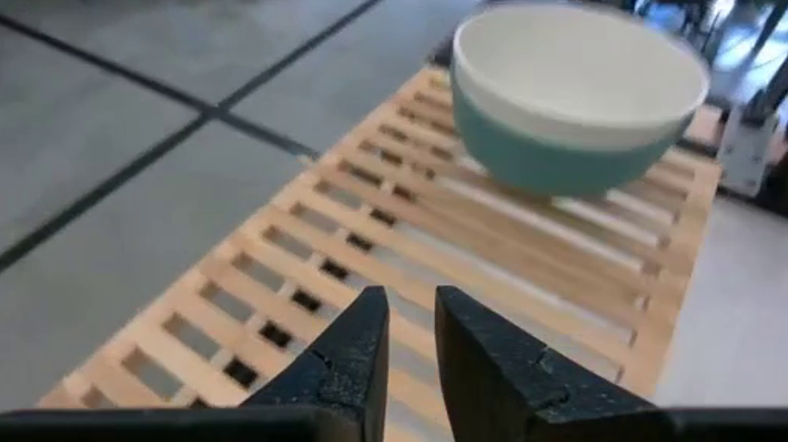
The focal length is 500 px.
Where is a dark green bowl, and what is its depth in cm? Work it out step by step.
Location: (559, 154)
Opposite edges: (452, 87), (696, 111)
Apparent size = sqrt((696 - 452)^2 + (111 - 87)^2) = 245 px
Real size: about 13.3 cm
Distance from the camera = focal length * real size / apparent size = 500 * 13.3 / 245 = 27.1 cm
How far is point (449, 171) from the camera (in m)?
0.36
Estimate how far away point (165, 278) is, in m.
1.52
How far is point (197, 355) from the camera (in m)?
0.26
